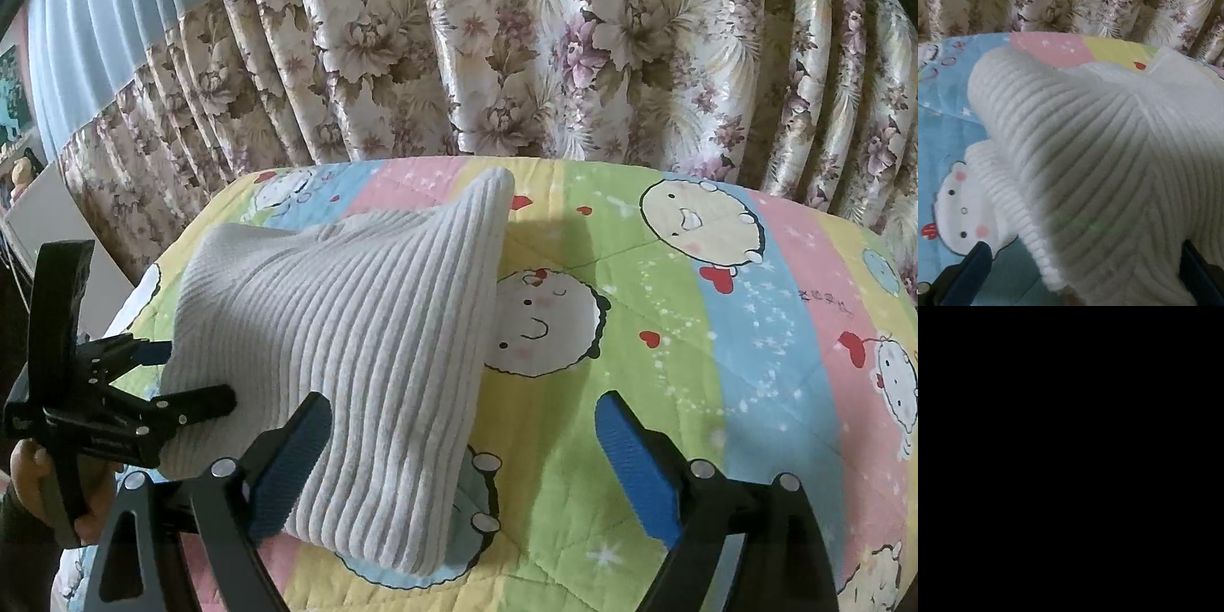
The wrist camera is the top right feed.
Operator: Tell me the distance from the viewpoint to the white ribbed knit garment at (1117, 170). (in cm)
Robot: 8.1 centimeters
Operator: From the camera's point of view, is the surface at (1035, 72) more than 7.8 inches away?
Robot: no
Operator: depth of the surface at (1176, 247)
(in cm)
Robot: 8.5 centimeters
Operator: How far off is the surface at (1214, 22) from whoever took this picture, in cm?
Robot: 51.3 centimeters
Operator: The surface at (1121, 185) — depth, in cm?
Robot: 8.0 centimeters
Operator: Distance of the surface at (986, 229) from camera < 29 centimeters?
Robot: yes
